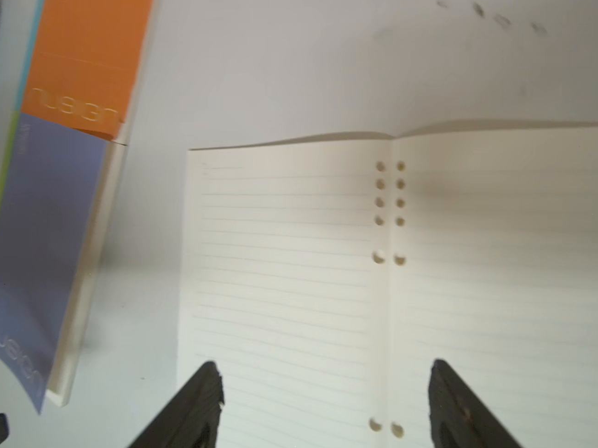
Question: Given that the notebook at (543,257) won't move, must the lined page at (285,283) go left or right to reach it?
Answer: Right.

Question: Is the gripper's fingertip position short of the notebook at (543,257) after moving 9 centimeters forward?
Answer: No.

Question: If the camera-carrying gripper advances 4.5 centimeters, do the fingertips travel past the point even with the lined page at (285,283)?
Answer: No.

